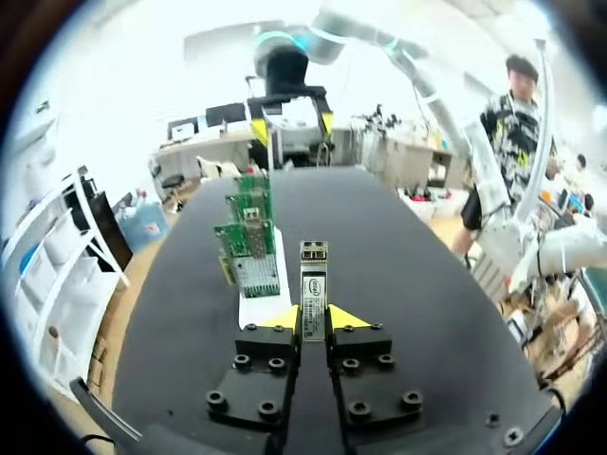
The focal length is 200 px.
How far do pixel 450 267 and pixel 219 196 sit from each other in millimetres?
678

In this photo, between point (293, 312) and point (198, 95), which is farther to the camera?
point (198, 95)

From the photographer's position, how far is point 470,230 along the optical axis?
0.869 m

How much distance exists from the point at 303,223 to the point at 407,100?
3.391 metres

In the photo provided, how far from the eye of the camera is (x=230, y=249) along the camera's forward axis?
0.209 meters

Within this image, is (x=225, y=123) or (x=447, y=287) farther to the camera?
(x=225, y=123)

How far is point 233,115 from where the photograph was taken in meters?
2.272

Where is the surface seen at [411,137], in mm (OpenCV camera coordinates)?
(1123, -1076, 1903)

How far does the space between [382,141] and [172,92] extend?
3279 mm

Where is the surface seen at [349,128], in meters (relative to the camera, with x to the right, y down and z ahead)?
(0.491, -1.392, 2.398)

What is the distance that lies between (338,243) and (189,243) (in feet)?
1.120

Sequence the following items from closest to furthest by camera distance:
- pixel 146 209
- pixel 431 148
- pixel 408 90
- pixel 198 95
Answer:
1. pixel 146 209
2. pixel 431 148
3. pixel 198 95
4. pixel 408 90

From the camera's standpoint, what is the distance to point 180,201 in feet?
7.050

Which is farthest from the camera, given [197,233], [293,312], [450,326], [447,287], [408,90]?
[408,90]

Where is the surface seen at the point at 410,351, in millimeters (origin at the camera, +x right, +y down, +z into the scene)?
(136, 166, 218)

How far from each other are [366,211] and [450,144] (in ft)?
1.608

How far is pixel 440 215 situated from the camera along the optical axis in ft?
6.334

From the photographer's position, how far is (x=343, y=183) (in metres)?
0.677

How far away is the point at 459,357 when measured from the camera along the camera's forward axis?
0.190 m

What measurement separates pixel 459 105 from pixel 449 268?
599 millimetres

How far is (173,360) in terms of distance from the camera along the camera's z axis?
0.610ft

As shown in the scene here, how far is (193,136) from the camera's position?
7.476 ft

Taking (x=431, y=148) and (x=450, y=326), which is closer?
(x=450, y=326)
